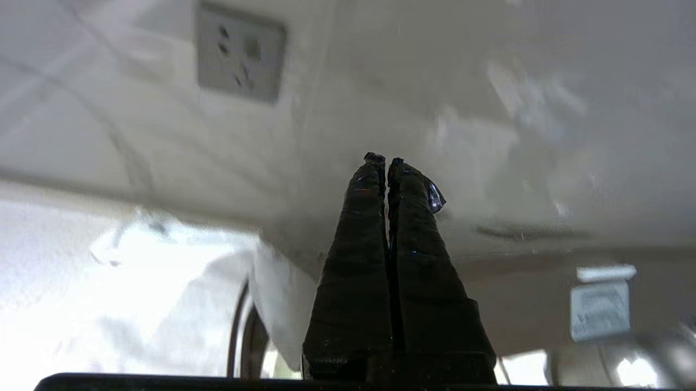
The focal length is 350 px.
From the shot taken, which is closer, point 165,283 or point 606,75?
point 606,75

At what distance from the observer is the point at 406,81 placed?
39.2 cm

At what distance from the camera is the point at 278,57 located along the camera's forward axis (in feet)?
1.222

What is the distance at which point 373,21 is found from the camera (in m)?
0.347

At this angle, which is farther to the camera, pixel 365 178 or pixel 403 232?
pixel 365 178

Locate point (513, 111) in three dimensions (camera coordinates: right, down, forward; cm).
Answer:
(19.4, -10.0, 41.6)

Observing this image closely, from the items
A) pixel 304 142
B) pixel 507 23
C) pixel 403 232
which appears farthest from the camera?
pixel 304 142

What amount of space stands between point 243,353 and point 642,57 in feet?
1.624

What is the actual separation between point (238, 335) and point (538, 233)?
19.34 inches

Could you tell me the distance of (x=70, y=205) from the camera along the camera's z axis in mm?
513

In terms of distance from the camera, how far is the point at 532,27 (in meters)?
0.349

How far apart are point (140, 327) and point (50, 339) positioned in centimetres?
9.2

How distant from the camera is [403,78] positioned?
0.389m

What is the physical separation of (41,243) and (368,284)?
577 mm

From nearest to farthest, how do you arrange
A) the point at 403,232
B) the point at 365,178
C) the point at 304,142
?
1. the point at 403,232
2. the point at 365,178
3. the point at 304,142

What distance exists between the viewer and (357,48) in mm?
366

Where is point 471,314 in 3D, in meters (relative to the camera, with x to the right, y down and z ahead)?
(0.027, 0.026, 0.076)

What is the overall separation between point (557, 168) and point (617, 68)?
0.141 metres

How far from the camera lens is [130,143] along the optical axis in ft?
1.489

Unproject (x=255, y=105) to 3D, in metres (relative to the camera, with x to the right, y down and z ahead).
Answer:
(-0.109, -0.106, 0.415)

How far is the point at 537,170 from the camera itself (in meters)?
0.481

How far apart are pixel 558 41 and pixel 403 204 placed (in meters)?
0.352

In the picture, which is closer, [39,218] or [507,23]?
[507,23]
